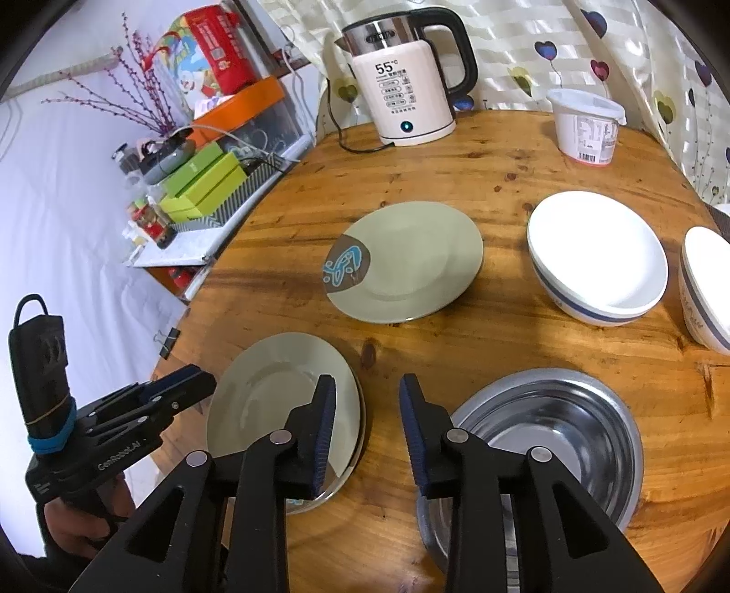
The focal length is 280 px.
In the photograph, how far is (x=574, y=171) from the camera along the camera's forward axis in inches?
9.97

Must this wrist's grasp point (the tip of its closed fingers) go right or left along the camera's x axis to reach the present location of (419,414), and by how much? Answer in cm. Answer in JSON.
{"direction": "right", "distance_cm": 1.8}

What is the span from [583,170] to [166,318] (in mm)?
1407

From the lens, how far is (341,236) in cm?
29.1

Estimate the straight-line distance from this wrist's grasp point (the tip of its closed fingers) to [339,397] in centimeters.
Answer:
6.9

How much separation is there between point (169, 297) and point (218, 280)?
89.2cm

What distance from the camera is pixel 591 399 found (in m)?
0.11

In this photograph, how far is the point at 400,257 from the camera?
0.26 meters

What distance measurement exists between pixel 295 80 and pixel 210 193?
396 millimetres

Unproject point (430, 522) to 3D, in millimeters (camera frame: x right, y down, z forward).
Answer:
(34, 108, 109)

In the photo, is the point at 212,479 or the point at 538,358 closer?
the point at 212,479

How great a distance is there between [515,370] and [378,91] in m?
0.43

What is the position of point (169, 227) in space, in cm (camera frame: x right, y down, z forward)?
(-54.4, -22.9, 62.3)

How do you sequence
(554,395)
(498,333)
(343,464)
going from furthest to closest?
(498,333) > (343,464) > (554,395)

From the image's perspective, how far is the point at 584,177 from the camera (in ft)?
0.80

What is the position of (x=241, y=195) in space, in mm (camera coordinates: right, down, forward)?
(-262, -244, 522)

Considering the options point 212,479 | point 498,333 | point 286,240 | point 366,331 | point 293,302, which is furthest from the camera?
point 286,240

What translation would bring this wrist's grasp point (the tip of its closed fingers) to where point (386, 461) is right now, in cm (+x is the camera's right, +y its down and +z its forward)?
(1.4, 6.7, 4.2)

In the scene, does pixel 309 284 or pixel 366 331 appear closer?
pixel 366 331

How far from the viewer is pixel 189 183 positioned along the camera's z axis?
0.48 m

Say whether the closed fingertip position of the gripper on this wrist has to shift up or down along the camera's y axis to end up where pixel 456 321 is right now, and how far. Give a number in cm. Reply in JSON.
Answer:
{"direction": "up", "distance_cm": 2.7}

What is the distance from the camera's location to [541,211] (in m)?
0.16

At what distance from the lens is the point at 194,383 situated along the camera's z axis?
17.0 cm

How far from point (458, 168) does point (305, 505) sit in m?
0.40

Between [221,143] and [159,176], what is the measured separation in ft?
0.55

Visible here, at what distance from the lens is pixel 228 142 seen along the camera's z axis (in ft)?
1.73

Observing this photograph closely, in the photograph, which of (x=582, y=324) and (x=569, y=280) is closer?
(x=569, y=280)
